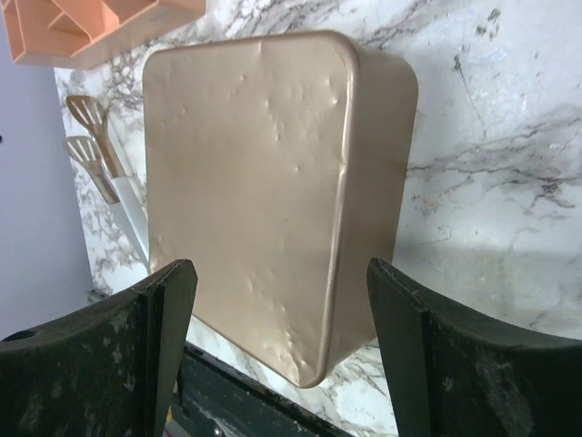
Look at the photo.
The surface at 176,16: less than 740 mm from camera?
yep
Give me the depth of the tin located at 265,182. Give it in millimeters.
Somewhere near 191 mm.
delta depth the surface at 35,289 vs the surface at 227,171 (millimeters)?
Approximately 469 mm.
the depth at the surface at 409,108 (millimeters)?
I'd say 185 mm.
How far does the camera sit from the surface at 16,287 (millimeters)?
About 659 mm from the camera.
